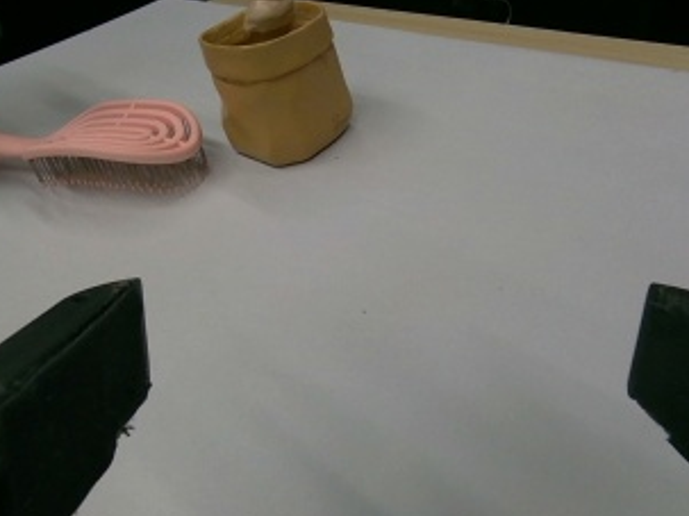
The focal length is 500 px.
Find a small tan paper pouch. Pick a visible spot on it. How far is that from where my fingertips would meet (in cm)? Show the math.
Where the fingertips would meet: at (377, 285), depth ≈ 11.2 cm
Small tan paper pouch: at (276, 73), depth ≈ 26.9 cm
Ahead = object depth - fingertip depth = 26.9 - 11.2 = 15.7 cm
Right of the fingertips ≈ -4.3 cm
Down from the fingertips ≈ -10.6 cm
Distance = √(ahead² + right² + down²) = √(15.7² + (-4.3)² + (-10.6)²) = 19.4 cm
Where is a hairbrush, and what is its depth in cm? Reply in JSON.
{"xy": [126, 146], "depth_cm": 29.8}
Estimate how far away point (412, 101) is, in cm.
35.4
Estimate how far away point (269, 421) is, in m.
0.187
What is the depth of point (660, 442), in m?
0.162
